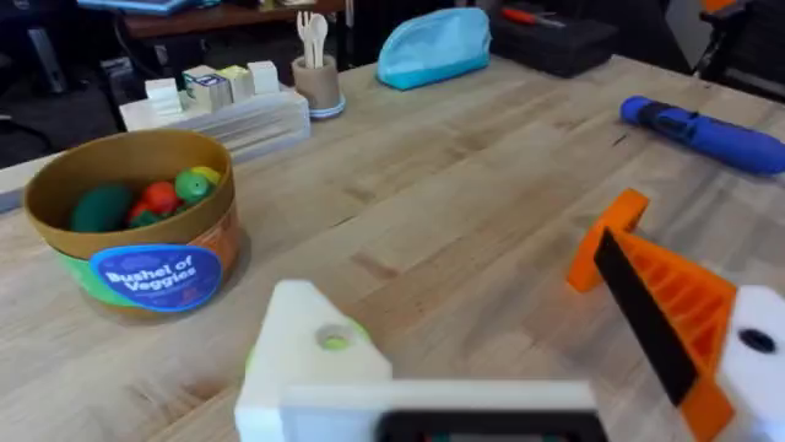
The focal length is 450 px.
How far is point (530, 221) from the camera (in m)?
0.460
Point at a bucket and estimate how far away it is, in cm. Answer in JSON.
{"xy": [153, 268], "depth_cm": 30.2}
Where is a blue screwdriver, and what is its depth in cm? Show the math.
Location: (748, 149)
Edges: (698, 151), (709, 118)
Apparent span = sqrt((709 - 698)^2 + (151 - 118)^2) = 35 px
Physical span ≈ 4.3 cm
Depth = focal length * physical span / apparent span = 450 * 4.3 / 35 = 55.3 cm
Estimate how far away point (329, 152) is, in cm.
55.0
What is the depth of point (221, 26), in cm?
135.4
